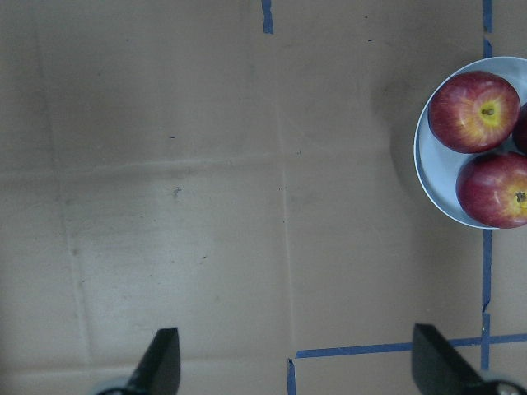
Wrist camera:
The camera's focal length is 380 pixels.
1. The gripper should point straight at the plate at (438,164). How far must it move in each in-plane direction?
(a) 0.178 m to the right, then 0.065 m up
(b) 0.178 m to the left, then 0.065 m down
(c) 0.178 m to the left, then 0.065 m up
(d) 0.178 m to the right, then 0.065 m down
a
2. Does the TCP fall short of the plate after 0.2 m along its heading?
(a) No
(b) Yes
b
